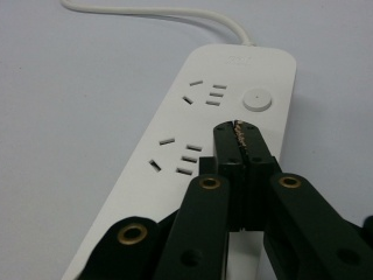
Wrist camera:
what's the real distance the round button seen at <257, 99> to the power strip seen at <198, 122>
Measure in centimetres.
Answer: It's about 3.2 cm.
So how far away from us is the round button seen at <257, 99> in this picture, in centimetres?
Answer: 12.8 cm or so.
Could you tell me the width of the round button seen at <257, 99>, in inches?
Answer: Looks like 0.5 in.
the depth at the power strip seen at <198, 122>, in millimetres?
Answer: Maybe 126 mm.
